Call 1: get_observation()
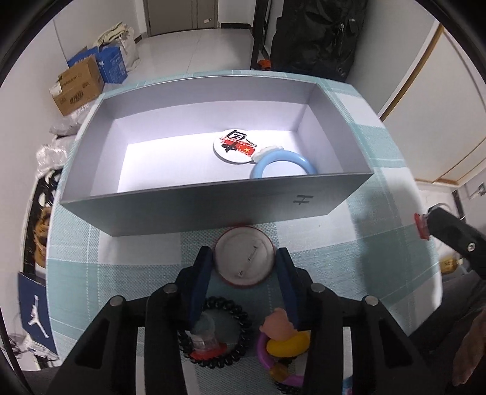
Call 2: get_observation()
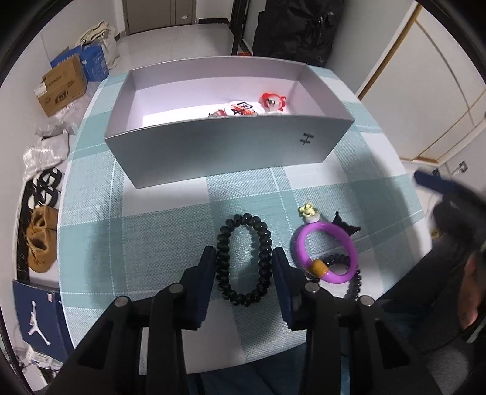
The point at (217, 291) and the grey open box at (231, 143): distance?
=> 10.1 centimetres.
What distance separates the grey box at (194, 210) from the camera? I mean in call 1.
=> 9.8 centimetres.
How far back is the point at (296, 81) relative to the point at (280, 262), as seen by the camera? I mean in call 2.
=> 7.1 centimetres.
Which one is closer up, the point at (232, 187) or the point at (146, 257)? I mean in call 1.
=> The point at (232, 187).
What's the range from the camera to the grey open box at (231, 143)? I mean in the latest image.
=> 12.0 centimetres.
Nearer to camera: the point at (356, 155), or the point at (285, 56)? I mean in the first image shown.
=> The point at (356, 155).
